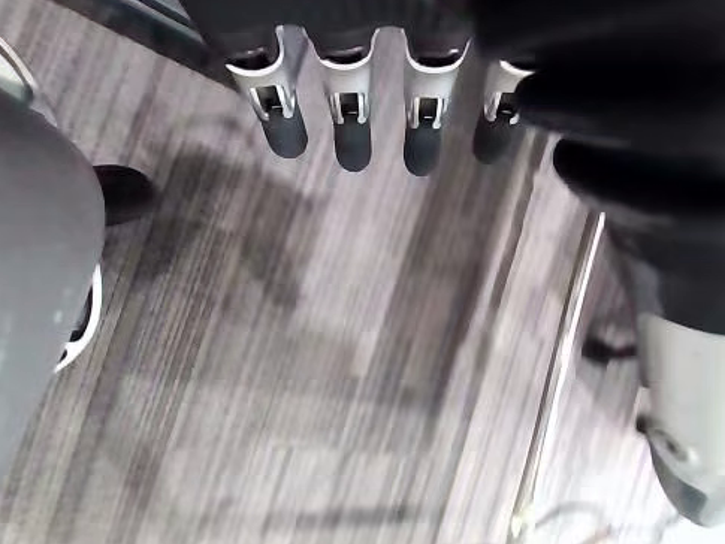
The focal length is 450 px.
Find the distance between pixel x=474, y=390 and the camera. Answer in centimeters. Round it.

79 centimeters

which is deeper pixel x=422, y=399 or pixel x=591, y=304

pixel x=591, y=304

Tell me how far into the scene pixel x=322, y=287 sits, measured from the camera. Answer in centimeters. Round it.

65 centimeters

